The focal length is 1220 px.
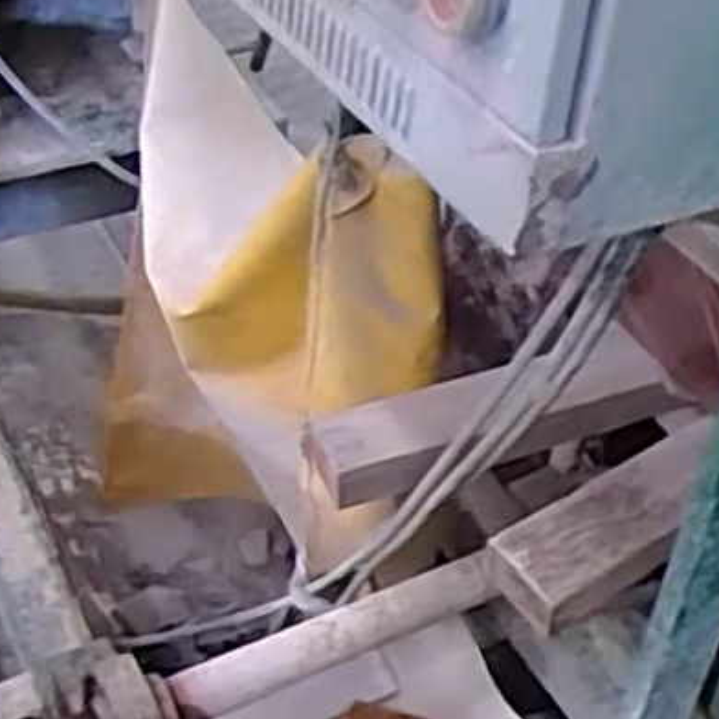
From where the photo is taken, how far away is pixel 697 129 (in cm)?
43.3

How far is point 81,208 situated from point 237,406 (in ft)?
1.039

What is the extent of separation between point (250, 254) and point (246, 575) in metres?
0.801

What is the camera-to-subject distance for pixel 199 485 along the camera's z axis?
141.7cm

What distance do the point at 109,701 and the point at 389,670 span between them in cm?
35.1

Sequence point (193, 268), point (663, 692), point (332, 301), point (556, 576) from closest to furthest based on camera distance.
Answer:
point (663, 692)
point (556, 576)
point (332, 301)
point (193, 268)

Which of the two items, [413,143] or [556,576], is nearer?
[413,143]

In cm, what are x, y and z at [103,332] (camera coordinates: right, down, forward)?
(-37.9, -4.1, 185.1)

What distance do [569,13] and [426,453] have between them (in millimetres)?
502

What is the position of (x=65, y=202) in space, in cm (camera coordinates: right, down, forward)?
(-30.2, -16.2, 127.9)

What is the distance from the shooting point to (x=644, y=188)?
438mm

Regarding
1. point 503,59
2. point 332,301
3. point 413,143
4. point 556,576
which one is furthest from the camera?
point 332,301

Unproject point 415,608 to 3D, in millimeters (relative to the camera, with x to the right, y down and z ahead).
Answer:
(43, 188, 929)

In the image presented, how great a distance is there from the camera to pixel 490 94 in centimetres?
41.6

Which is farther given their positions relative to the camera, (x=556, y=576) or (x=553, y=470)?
(x=553, y=470)

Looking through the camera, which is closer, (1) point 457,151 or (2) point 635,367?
(1) point 457,151

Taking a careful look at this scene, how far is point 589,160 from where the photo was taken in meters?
0.419

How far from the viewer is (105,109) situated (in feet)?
4.050

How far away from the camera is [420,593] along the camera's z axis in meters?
0.934

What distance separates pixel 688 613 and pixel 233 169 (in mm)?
674

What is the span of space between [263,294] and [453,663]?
0.390 meters

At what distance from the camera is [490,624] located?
120.7 cm

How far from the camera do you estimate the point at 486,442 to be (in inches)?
30.20
